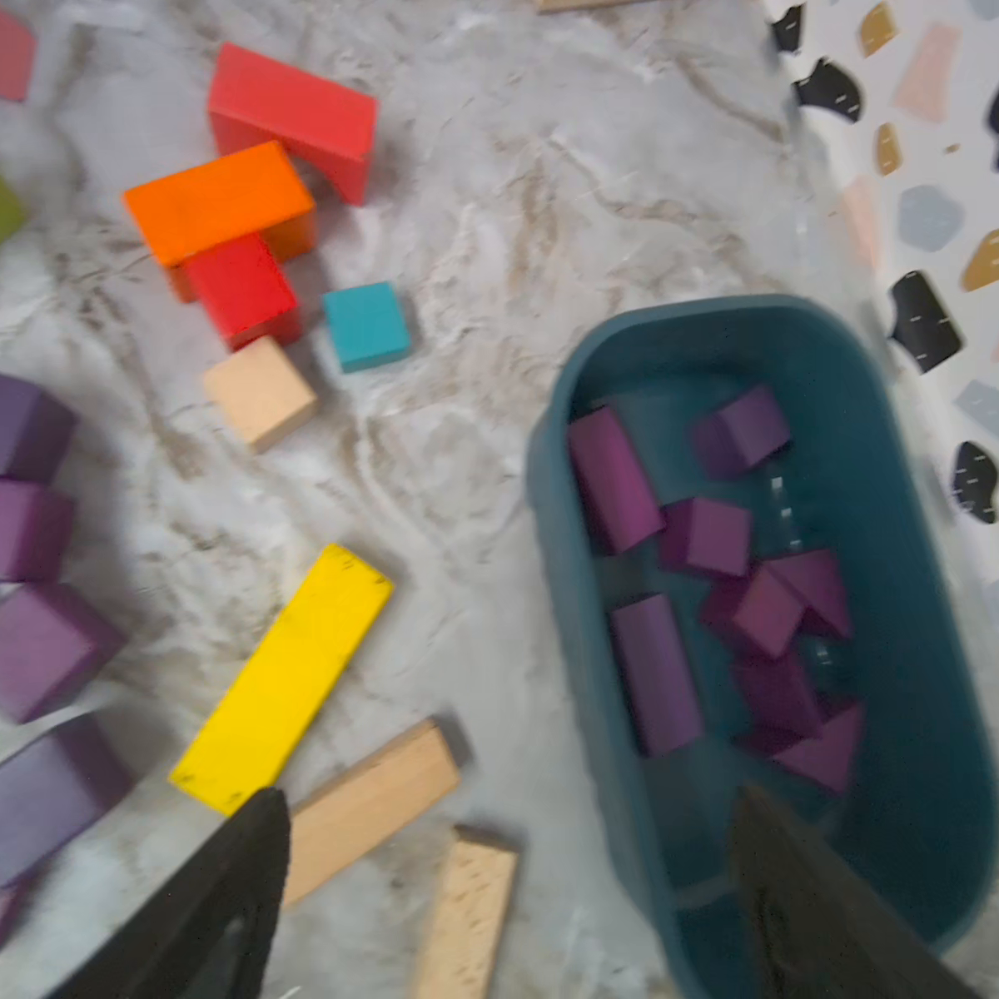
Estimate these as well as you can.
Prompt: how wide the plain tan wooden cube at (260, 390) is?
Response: 3.0 cm.

